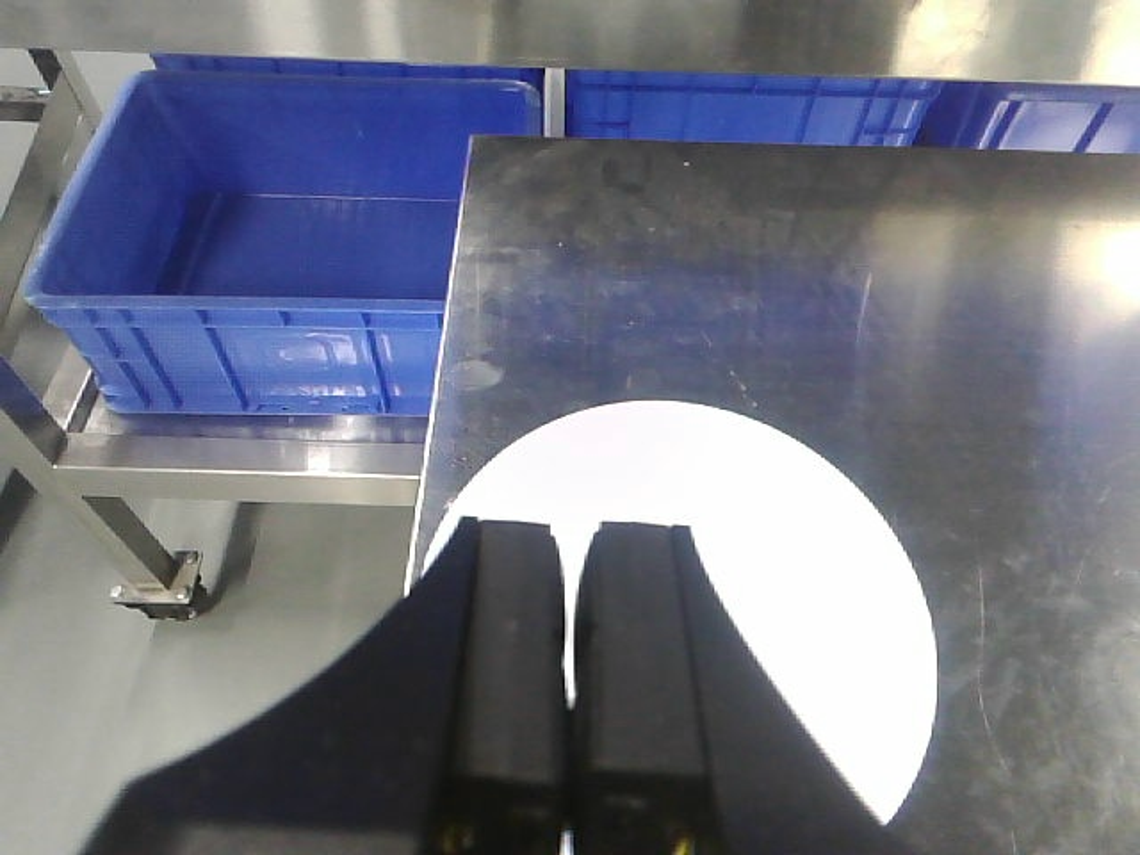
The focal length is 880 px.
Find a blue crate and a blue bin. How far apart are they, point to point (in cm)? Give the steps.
Blue crate: pixel (243, 257), depth ≈ 101.5 cm
Blue bin: pixel (1030, 116), depth ≈ 86.2 cm
Difference across the image ≈ 82.5 cm
Depth difference = 101.5 - 86.2 = 15.3 cm
Total distance = √(difference across the image² + depth difference²) = √(82.5² + 15.3²) = 83.9 cm
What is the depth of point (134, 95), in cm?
93.0
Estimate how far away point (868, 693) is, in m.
0.327
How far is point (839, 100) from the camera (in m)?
0.895
